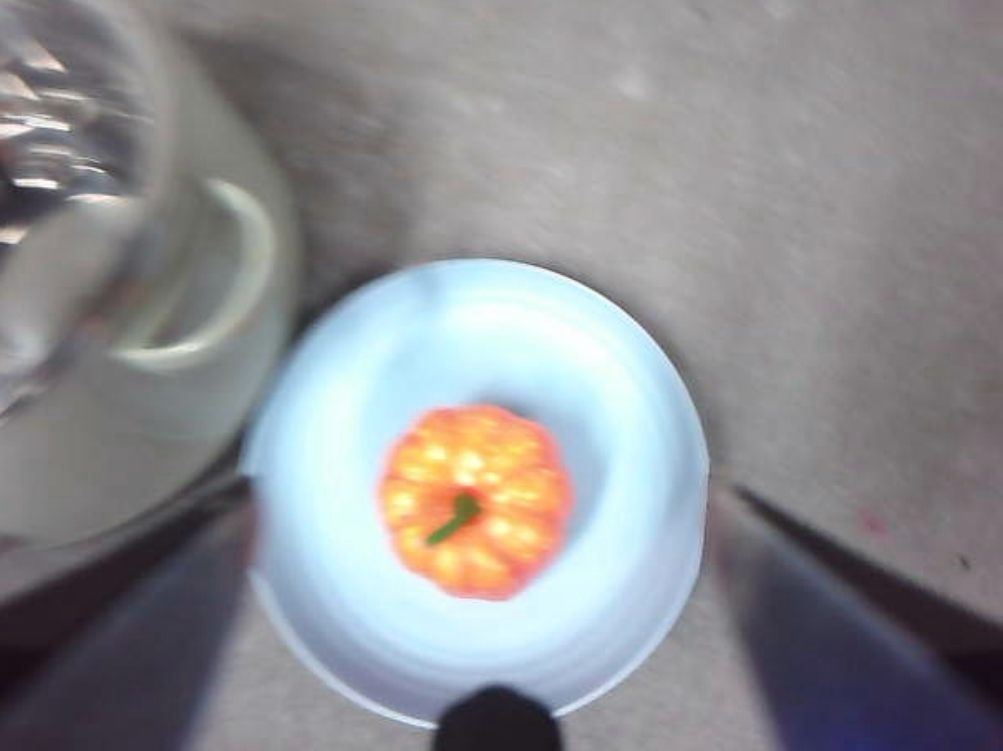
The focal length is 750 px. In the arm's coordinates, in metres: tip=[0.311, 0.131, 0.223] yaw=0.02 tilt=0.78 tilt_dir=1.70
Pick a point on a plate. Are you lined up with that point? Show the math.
Plate: at (605, 387)
Going straight down, the gripper lands at: (526, 592)
Error right in the picture ≈ 0.036 m
Error up in the picture ≈ 0.092 m
Picture right, in the arm's axes = (cos(yaw), sin(yaw)) = (cos(0.02), sin(0.02)) = (1.000, 0.020)
Picture up, in the arm's axes = (-sin(yaw), cos(yaw)) = (-0.020, 1.000)
Move = error right × picture right + error up × picture up = 0.036 × (1.000, 0.020) + 0.092 × (-0.020, 1.000) = (0.034, 0.093) m
Target = tip + move = (0.311, 0.131) + (0.034, 0.093) = (0.345, 0.224) m
Length of the move = √(0.034² + 0.093²) = 0.099 m
Lined up (within 0.02 m)? 0.099 ≥ 0.02, so no
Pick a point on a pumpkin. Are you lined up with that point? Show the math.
Pumpkin: at (473, 499)
Going straight down, the gripper lands at: (526, 592)
Error right in the picture ≈ -0.019 m
Error up in the picture ≈ 0.030 m
Picture right, in the arm's axes = (cos(yaw), sin(yaw)) = (cos(0.02), sin(0.02)) = (1.000, 0.020)
Picture up, in the arm's axes = (-sin(yaw), cos(yaw)) = (-0.020, 1.000)
Move = error right × picture right + error up × picture up = -0.019 × (1.000, 0.020) + 0.030 × (-0.020, 1.000) = (-0.020, 0.030) m
Target = tip + move = (0.311, 0.131) + (-0.020, 0.030) = (0.291, 0.161) m
Length of the move = √((-0.020)² + 0.030²) = 0.036 m
Lined up (within 0.02 m)? 0.036 ≥ 0.02, so no
